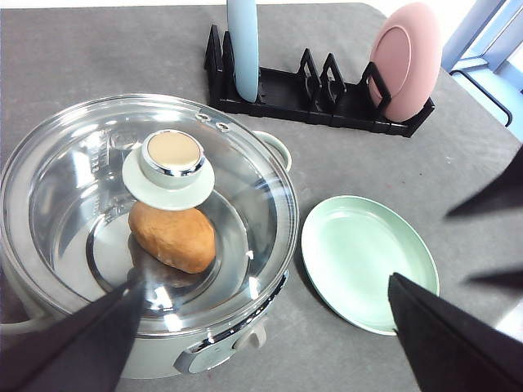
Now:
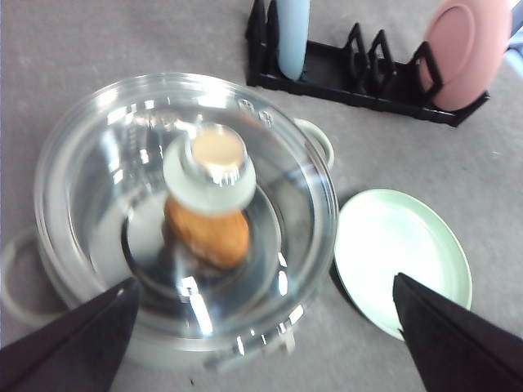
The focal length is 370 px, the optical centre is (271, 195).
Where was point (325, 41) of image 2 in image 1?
[280, 68]
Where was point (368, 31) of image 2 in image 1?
[320, 58]
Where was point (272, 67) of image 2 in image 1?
[231, 92]
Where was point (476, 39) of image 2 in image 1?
[413, 54]
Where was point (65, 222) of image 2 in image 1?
[28, 233]
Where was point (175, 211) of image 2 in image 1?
[139, 220]
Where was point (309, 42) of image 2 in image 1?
[264, 68]
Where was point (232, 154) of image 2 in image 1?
[188, 154]
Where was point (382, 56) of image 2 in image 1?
[333, 78]
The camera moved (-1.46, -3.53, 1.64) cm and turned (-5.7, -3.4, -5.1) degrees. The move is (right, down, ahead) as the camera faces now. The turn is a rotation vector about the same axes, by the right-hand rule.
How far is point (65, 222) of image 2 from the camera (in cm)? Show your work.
Match in image 1: (28, 233)
Lens distortion: small
Without the rotation = (28, 233) rotated by (5.7, 3.4, 5.1) degrees = (58, 175)
Shift in y = 175 - 222 = -47 px
Pixels from centre = 175 - 195 = -20 px
Depth = (focal length * move down - pixels from centre * move ahead) / shift = (370 * (-3.53) - (-20) * 1.64) / (-47) = (-1306.1 - (-32.8)) / (-47) = -1273.3 / (-47) = 27.1 cm
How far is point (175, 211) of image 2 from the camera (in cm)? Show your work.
Match in image 1: (139, 220)
Lens distortion: small
Without the rotation = (139, 220) rotated by (5.7, 3.4, 5.1) degrees = (163, 172)
Shift in y = 172 - 211 = -39 px
Pixels from centre = 172 - 195 = -23 px
Depth = (focal length * move down - pixels from centre * move ahead) / shift = (370 * (-3.53) - (-23) * 1.64) / (-39) = (-1306.1 - (-37.72)) / (-39) = -1268.38 / (-39) = 32.5 cm
